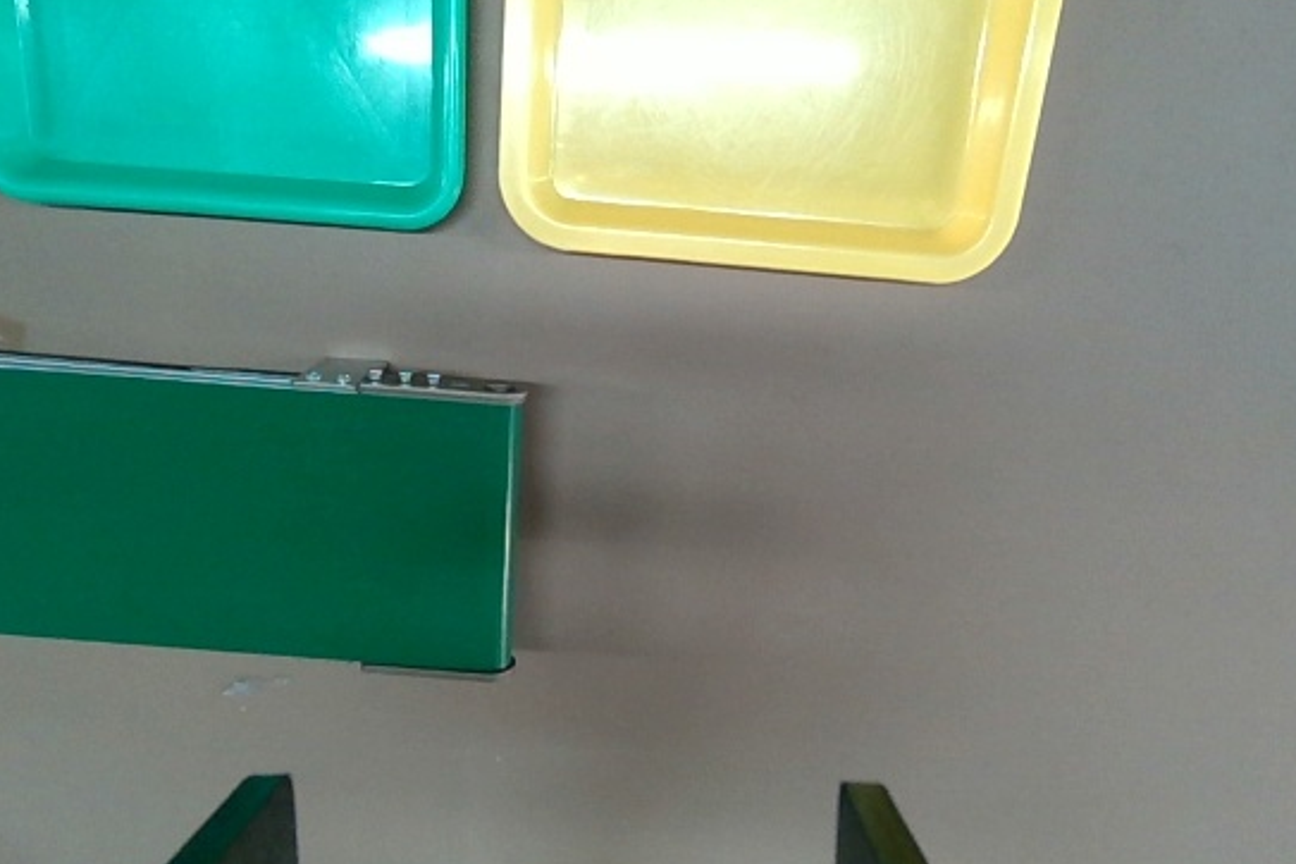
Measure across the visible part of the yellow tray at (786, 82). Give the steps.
Actual span ≈ 26.3 cm
Edge pixels: (504, 87), (1044, 87)
Span in pixels = 1044 - 504 = 540 px
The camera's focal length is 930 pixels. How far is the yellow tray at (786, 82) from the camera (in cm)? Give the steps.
Distance from the camera = focal length * actual span / span in pixels = 930 * 26.3 / 540 = 45.3 cm
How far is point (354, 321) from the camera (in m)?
0.514
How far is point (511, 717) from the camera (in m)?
0.590
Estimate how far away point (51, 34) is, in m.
0.469
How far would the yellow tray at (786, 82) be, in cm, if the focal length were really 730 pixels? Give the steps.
Distance from the camera = focal length * actual span / span in pixels = 730 * 26.3 / 540 = 35.6 cm
